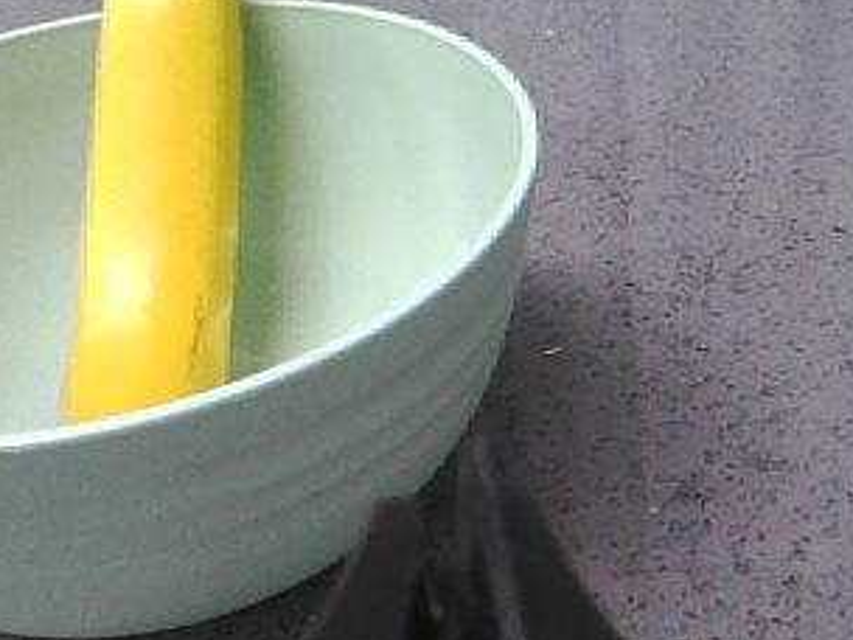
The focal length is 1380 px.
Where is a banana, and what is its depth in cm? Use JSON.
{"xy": [166, 138], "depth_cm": 35.4}
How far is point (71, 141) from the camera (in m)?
0.407
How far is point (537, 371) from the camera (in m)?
0.398
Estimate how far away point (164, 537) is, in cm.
25.6
